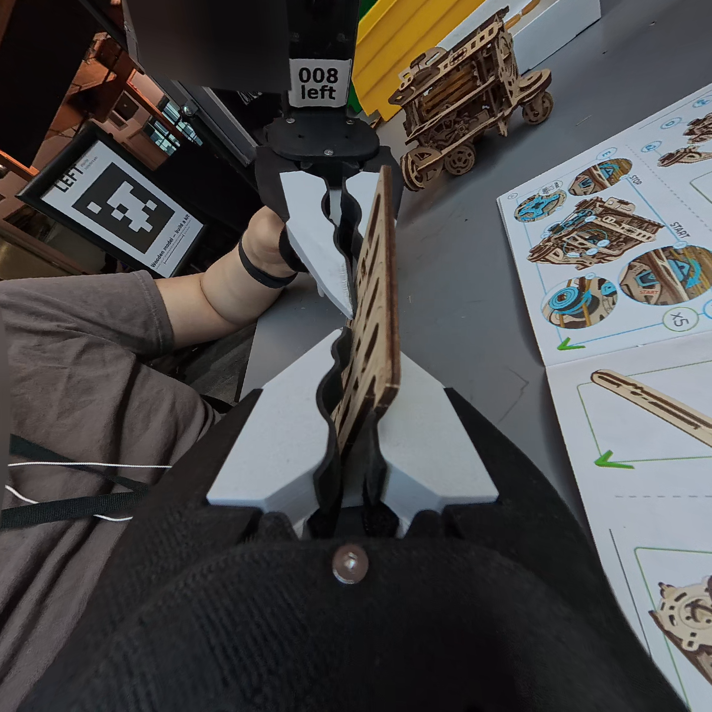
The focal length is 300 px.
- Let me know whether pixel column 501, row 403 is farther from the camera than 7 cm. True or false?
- True.
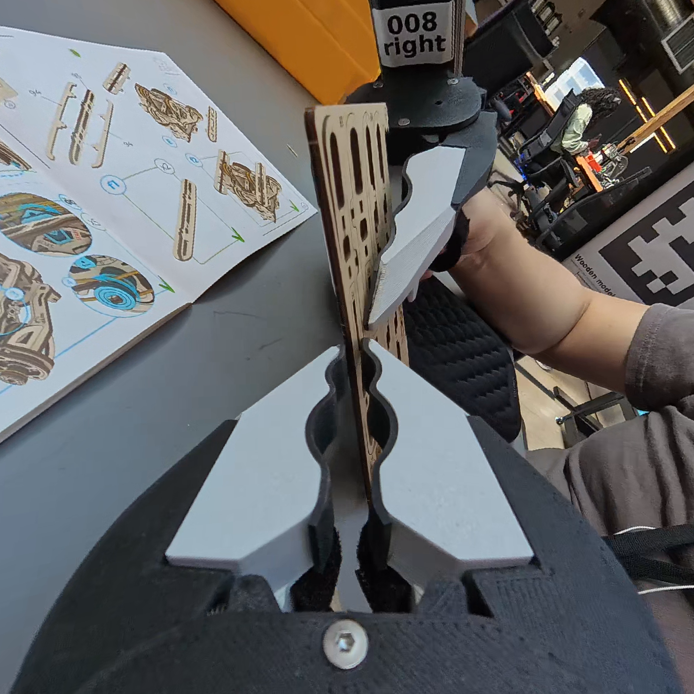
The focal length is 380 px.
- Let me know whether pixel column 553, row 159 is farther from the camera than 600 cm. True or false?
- False.
